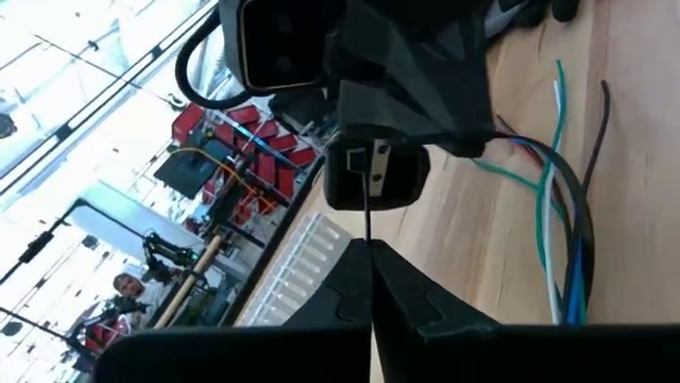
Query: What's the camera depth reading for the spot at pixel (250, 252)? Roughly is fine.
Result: 3.42 m
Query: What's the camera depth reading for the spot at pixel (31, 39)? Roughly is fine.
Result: 2.87 m
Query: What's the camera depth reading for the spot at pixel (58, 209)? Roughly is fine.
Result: 2.89 m
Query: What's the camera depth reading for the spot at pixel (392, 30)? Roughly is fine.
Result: 0.13 m
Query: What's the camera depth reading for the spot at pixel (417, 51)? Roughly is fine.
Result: 0.12 m
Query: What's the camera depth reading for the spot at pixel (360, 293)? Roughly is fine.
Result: 0.07 m
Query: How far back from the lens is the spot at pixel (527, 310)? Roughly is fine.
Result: 0.15 m
